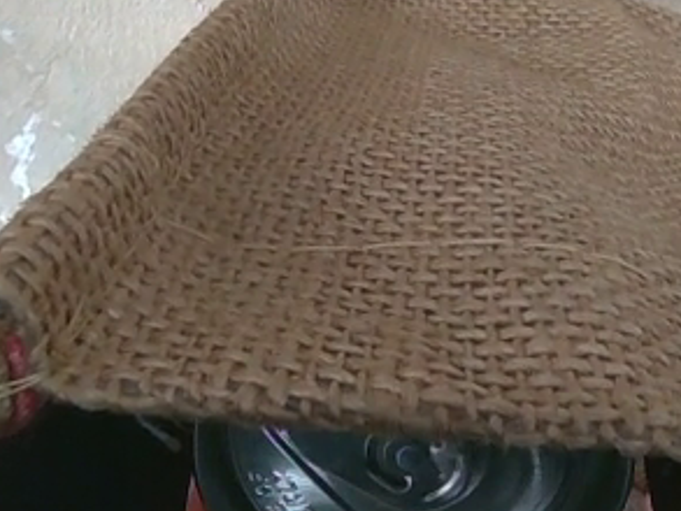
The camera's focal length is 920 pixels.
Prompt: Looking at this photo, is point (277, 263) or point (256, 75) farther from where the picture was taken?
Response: point (256, 75)

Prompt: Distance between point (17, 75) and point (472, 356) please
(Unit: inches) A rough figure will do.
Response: 7

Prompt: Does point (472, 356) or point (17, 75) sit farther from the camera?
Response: point (17, 75)

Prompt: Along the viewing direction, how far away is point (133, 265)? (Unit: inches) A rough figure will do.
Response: 3

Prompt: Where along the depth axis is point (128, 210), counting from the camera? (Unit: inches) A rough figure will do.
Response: 3

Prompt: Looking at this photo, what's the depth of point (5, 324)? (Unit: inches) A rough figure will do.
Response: 3

